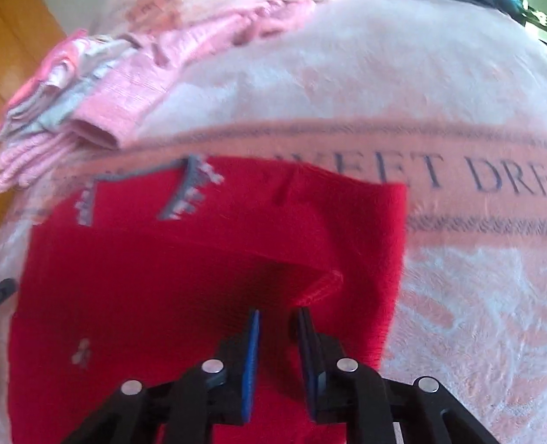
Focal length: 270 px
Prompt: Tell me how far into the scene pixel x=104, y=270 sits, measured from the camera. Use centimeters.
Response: The camera is 21.0 cm from pixel x=104, y=270.

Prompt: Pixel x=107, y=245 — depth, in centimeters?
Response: 22.4 cm, roughly.

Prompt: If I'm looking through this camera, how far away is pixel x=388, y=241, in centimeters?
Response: Close to 15.4 cm.

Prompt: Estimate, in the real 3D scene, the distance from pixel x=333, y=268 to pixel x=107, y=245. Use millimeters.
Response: That's roughly 208 mm.

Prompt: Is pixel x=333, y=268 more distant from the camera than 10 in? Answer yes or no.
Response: no

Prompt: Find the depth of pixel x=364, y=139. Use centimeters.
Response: Approximately 23.3 cm.

